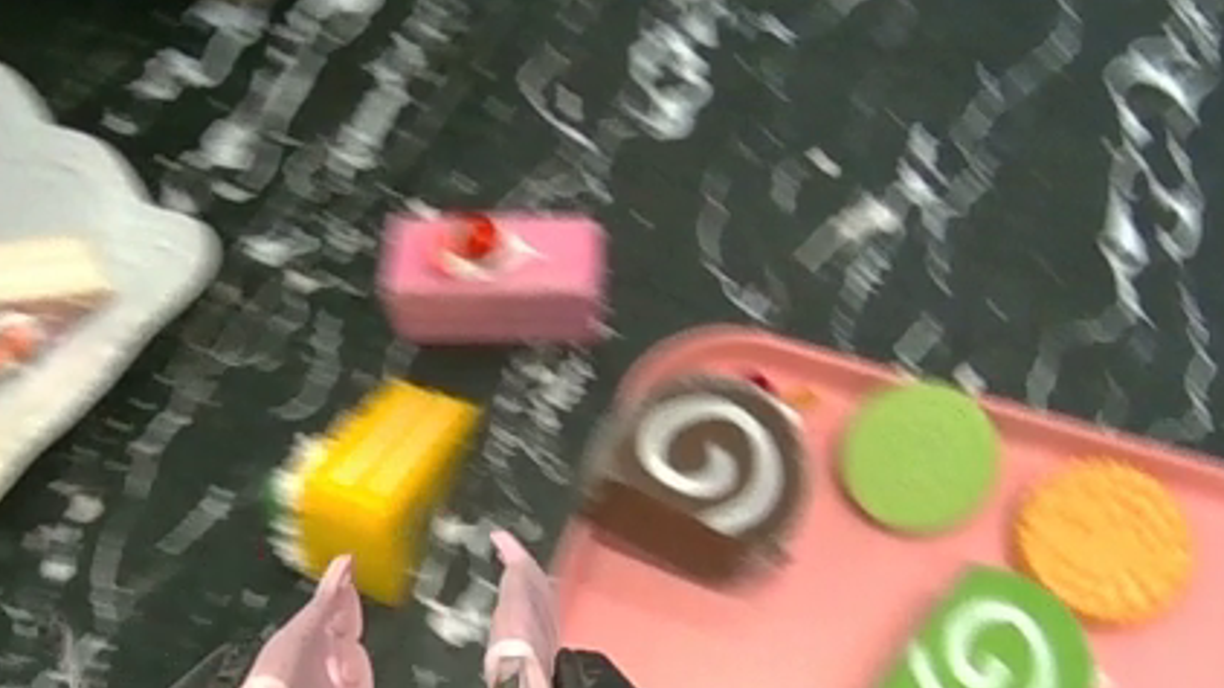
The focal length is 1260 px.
Width of the green cookie at <915, 454> please. (in cm)
Answer: 4.5 cm.
Judging by the image, how wide do you think the chocolate swirl roll at <700, 471> is? (in cm)
Answer: 5.7 cm.
Give an estimate of the distance between the orange cookie at <1103, 535> and the chocolate swirl roll at <700, 471>. (in cm)
Answer: 11.8 cm.
